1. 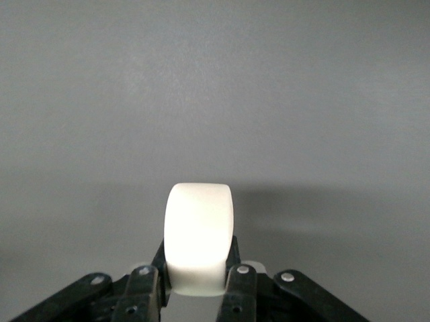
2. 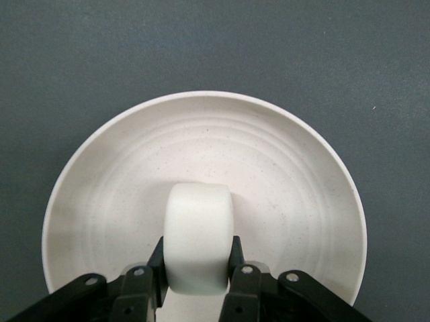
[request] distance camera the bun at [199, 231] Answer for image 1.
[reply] Close to 13.4 cm.
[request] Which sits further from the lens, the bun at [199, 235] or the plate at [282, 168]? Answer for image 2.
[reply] It would be the plate.
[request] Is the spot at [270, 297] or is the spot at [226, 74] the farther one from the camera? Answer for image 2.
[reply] The spot at [226, 74] is further.
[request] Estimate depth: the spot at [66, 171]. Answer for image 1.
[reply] About 27.1 cm.
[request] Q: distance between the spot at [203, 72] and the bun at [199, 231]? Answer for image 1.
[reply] Roughly 17.5 cm in a straight line.
